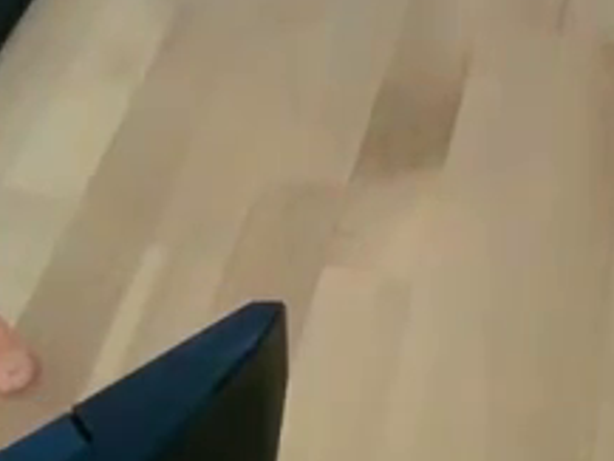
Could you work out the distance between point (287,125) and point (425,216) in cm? 10.1
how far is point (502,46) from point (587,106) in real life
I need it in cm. 6.6
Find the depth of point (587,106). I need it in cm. 48.7
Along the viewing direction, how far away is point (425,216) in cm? 46.6
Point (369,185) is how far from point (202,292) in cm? 10.2
